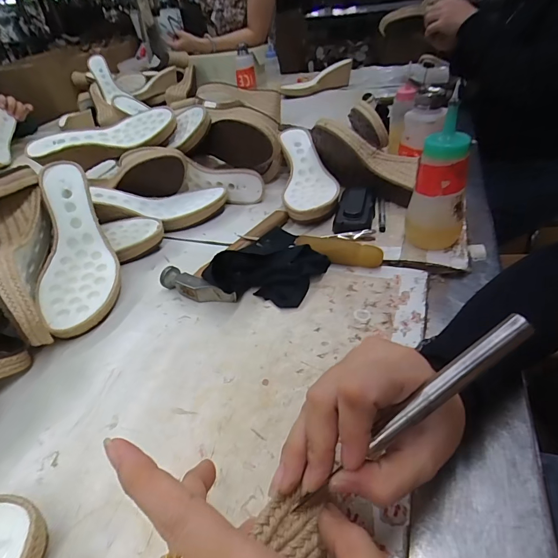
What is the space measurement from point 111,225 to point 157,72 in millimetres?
930

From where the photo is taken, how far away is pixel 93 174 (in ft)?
2.09

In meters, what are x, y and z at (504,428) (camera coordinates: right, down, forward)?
(0.174, 0.115, 0.277)

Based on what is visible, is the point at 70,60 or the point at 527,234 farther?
the point at 70,60

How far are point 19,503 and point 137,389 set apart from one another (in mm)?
111

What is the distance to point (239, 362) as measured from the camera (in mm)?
331

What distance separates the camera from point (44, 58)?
1222 mm

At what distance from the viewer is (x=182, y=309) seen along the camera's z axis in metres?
0.40

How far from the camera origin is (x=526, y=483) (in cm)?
24.6

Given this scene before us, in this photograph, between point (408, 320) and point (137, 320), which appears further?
point (137, 320)

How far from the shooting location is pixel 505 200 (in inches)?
37.78

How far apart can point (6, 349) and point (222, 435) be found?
22.9cm

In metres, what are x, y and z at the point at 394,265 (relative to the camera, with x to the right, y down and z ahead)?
(0.138, -0.016, 0.429)

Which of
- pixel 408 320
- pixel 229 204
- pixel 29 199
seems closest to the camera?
pixel 408 320

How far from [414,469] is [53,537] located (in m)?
0.23

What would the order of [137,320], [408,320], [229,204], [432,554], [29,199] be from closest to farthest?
1. [432,554]
2. [408,320]
3. [137,320]
4. [29,199]
5. [229,204]

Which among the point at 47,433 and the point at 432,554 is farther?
the point at 47,433

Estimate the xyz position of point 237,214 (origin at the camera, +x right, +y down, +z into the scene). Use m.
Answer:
(-0.065, -0.102, 0.569)

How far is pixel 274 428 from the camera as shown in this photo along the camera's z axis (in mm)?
278

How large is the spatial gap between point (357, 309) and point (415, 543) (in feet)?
0.66

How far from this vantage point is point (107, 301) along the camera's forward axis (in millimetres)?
398

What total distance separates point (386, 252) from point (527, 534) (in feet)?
0.96

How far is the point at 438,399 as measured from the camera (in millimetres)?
176
